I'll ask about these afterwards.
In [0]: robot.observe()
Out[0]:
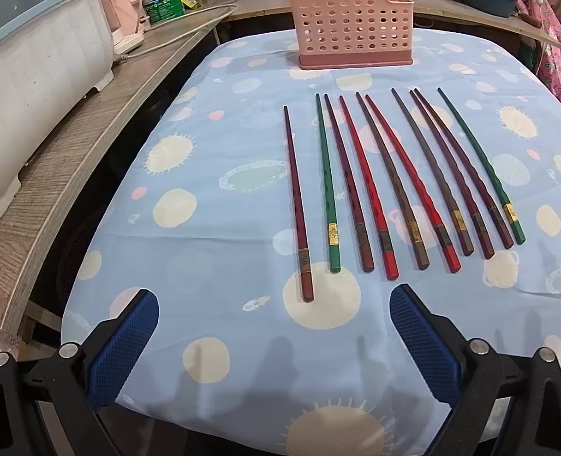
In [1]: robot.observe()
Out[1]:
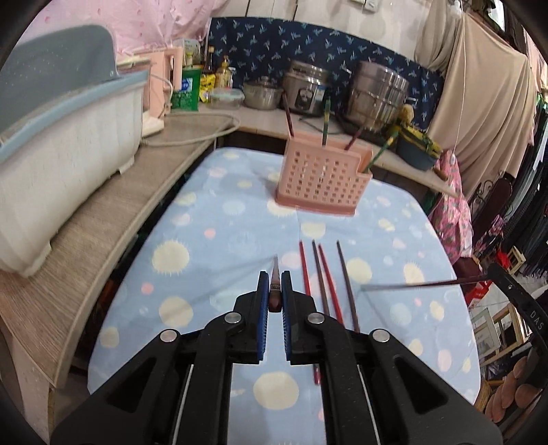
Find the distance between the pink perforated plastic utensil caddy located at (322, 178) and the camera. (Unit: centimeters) 39.1 centimeters
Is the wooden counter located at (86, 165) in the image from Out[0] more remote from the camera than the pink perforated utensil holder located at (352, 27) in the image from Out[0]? No
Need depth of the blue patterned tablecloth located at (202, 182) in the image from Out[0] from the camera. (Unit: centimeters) 27.5 centimeters
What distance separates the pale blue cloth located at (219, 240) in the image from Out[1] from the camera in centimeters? 34.1 centimeters
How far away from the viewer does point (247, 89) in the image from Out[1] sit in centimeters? 80.0 centimeters
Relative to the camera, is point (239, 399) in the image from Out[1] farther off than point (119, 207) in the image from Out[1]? No
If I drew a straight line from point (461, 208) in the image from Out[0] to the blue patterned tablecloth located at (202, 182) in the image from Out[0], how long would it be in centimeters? 24.6 centimeters
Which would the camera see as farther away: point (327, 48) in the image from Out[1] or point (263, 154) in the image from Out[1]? Point (327, 48) in the image from Out[1]
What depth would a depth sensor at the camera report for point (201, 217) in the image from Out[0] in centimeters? 25.1 centimeters
